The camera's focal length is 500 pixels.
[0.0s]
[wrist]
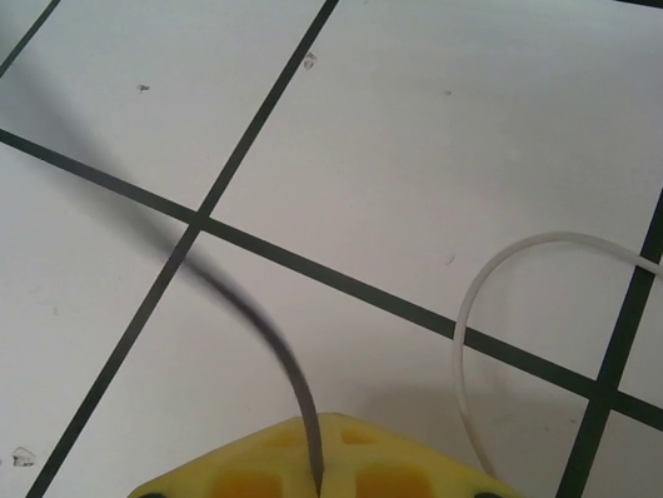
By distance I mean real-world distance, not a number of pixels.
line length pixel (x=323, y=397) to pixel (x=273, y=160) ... 6.2cm.
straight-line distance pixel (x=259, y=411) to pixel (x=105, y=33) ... 13.5cm.
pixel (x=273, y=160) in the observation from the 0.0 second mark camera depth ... 13.1cm.
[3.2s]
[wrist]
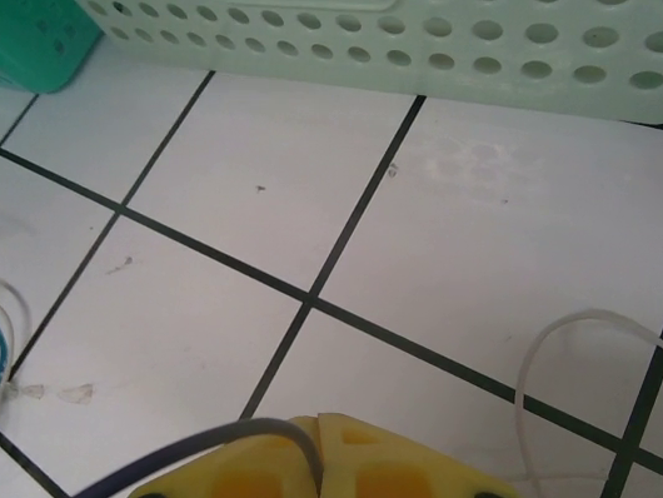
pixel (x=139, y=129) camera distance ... 22.7cm.
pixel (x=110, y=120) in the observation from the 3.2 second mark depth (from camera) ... 23.5cm.
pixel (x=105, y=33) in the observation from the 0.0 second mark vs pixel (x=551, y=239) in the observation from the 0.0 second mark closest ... Pixel (x=551, y=239) in the observation from the 0.0 second mark.
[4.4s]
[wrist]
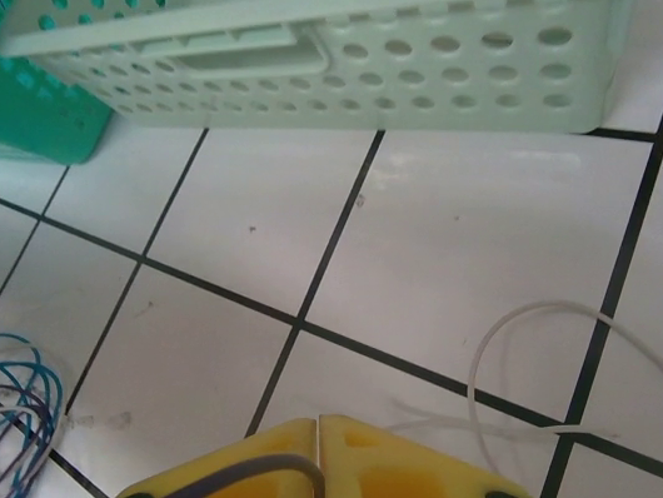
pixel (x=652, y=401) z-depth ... 14.1cm.
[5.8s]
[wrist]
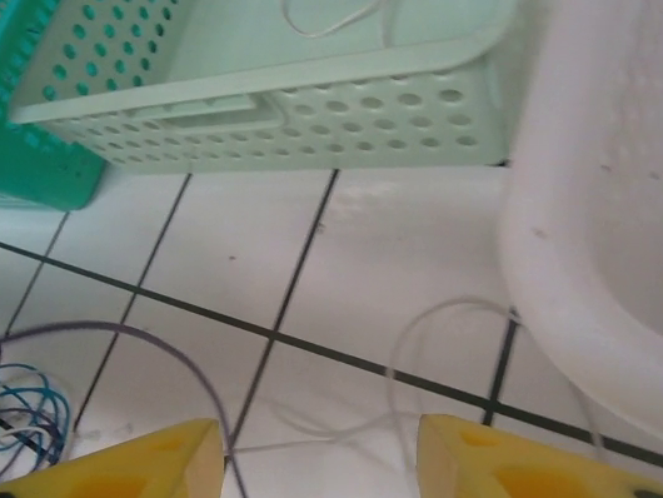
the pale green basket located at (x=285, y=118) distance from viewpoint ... 20.9cm.
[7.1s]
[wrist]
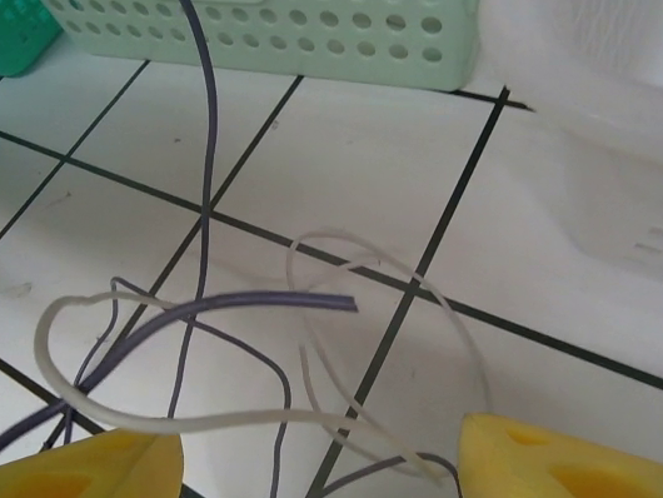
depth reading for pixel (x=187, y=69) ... 27.8cm.
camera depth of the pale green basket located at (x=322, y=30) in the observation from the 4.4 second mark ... 15.3cm.
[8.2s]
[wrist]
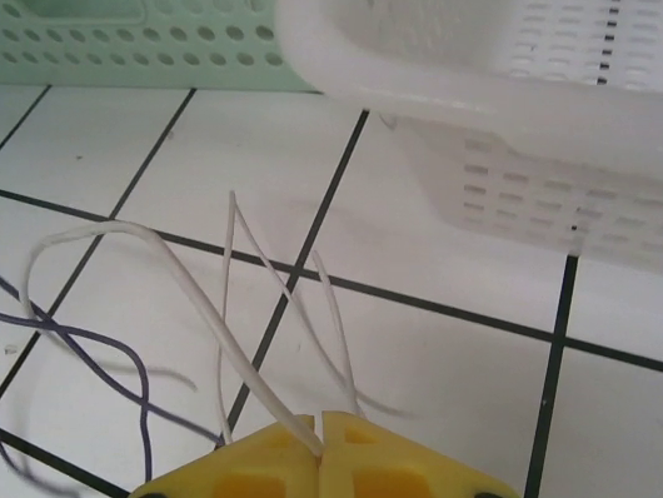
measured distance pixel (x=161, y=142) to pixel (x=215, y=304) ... 10.3cm.
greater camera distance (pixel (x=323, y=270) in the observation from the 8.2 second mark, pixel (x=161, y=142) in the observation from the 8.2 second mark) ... Pixel (x=161, y=142) in the observation from the 8.2 second mark.
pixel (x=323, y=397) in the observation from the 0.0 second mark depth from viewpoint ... 10.6cm.
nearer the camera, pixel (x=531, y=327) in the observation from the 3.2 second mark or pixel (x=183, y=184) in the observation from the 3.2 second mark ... Pixel (x=531, y=327) in the observation from the 3.2 second mark.
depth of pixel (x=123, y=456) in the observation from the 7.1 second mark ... 7.3cm.
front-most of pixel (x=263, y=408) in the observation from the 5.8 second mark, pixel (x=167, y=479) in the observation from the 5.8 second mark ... Pixel (x=167, y=479) in the observation from the 5.8 second mark.
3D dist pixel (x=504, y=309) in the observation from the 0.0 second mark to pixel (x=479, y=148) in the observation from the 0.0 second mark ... 4.1cm.
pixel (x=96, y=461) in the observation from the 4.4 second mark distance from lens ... 21.1cm.
